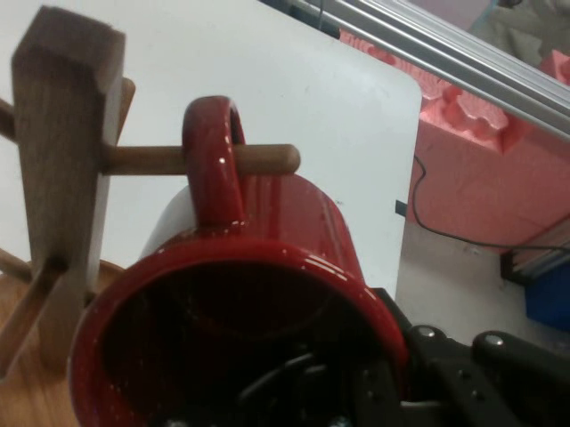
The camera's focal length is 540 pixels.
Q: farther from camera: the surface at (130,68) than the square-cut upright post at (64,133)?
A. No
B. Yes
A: B
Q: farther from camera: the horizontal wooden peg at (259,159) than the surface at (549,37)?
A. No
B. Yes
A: A
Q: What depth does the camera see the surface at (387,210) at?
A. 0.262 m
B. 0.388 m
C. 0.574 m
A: C
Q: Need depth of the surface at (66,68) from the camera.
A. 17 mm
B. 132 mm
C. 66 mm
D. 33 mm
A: B
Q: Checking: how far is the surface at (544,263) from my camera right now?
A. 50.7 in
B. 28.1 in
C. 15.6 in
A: A
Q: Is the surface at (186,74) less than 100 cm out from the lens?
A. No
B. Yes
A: B
